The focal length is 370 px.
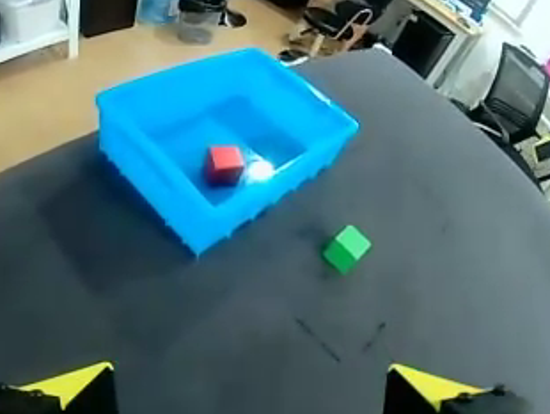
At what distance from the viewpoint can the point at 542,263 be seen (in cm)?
52.0

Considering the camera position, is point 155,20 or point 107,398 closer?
point 107,398

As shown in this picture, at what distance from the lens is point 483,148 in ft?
2.269

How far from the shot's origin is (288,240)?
14.20 inches

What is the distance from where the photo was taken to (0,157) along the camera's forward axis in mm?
1095

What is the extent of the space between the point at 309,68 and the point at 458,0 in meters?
2.348

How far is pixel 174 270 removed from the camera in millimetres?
299

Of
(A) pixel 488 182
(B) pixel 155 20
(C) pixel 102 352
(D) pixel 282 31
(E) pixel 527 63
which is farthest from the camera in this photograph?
(D) pixel 282 31

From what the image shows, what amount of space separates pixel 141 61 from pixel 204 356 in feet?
5.775

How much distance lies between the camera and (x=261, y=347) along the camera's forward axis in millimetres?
283

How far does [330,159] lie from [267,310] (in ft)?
0.658

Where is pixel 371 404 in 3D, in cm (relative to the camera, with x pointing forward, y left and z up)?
(28.2, -8.6, -16.7)

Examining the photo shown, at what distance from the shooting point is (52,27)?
54.03 inches

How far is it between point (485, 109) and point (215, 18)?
1.479 meters

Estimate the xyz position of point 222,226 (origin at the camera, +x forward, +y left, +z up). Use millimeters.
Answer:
(305, 43, -16)

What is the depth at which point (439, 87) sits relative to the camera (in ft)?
8.608

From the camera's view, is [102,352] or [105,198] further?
[105,198]

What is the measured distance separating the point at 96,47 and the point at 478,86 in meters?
2.775

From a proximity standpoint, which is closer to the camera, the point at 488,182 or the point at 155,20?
the point at 488,182

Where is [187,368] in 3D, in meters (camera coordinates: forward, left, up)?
(0.251, 0.064, -0.118)

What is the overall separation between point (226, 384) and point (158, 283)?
9.7 centimetres

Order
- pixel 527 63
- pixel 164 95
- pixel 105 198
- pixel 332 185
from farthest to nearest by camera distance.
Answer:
pixel 527 63 → pixel 332 185 → pixel 164 95 → pixel 105 198

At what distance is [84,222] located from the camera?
0.974 feet
